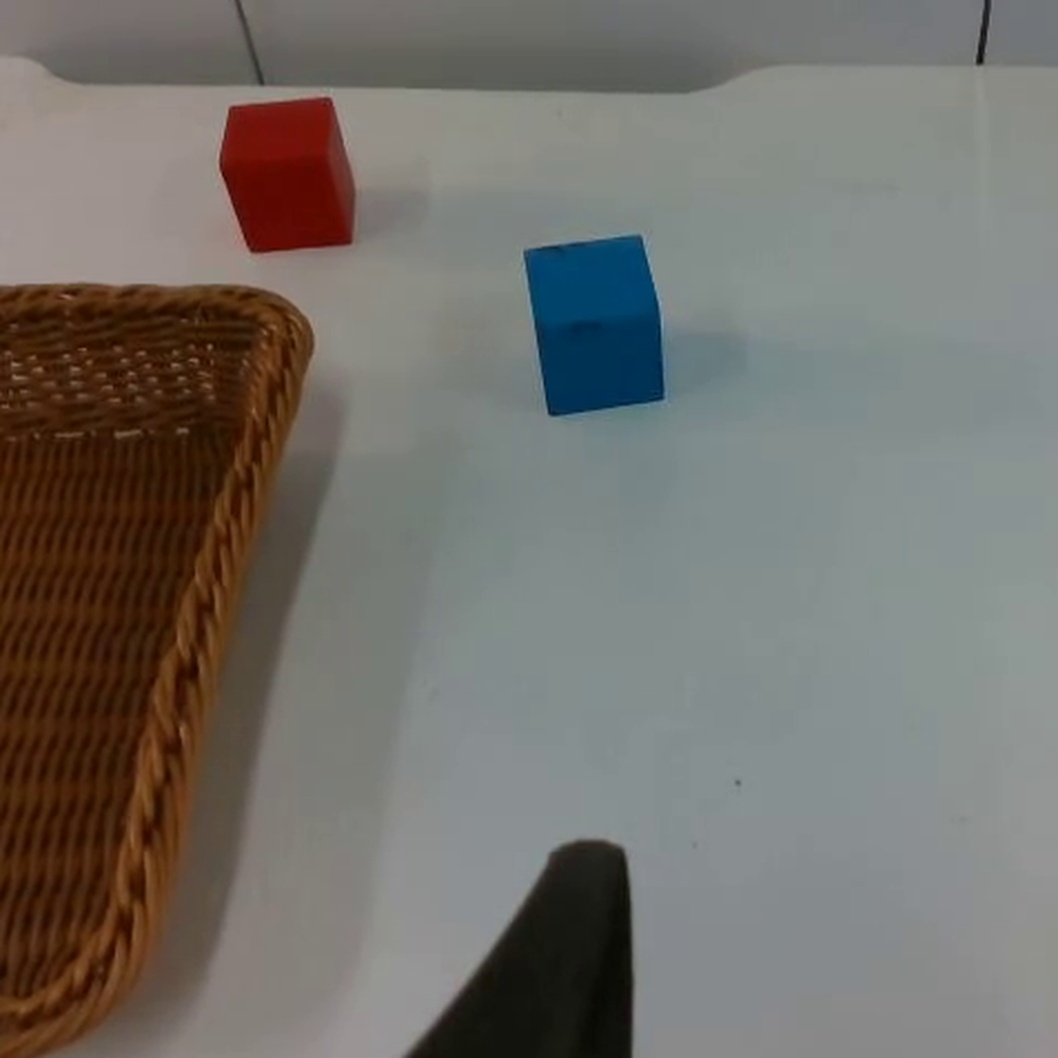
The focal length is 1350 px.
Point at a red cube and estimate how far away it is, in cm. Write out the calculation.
Location: (287, 176)
Endpoints: (280, 103), (293, 247)
Span in pixels = √((293 − 280)² + (247 − 103)²) = 145 px
Real span ≈ 6.5 cm
Distance = focal length × real span / span in pixels = 1350 × 6.5 / 145 = 60.5 cm
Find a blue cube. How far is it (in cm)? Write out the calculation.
Location: (593, 289)
Endpoints: (585, 243), (609, 406)
Span in pixels = √((609 − 585)² + (406 − 243)²) = 165 px
Real span ≈ 6.6 cm
Distance = focal length × real span / span in pixels = 1350 × 6.6 / 165 = 54.0 cm
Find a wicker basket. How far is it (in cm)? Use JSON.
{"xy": [136, 404], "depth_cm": 53.9}
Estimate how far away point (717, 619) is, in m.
0.493
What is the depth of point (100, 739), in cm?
45.2
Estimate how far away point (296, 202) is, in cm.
62.5
